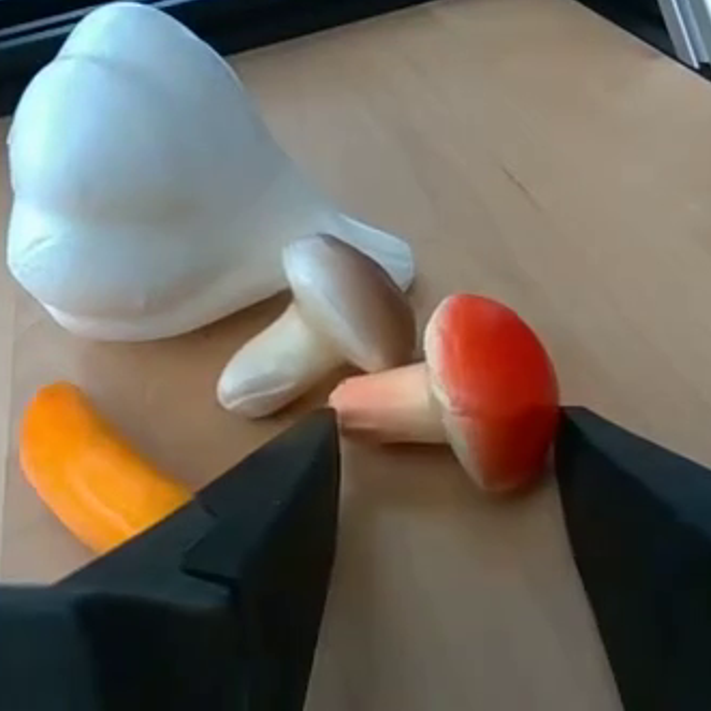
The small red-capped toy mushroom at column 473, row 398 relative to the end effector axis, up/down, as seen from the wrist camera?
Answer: up 14 millimeters
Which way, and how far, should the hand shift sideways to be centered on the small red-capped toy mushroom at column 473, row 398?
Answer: right 2 millimeters
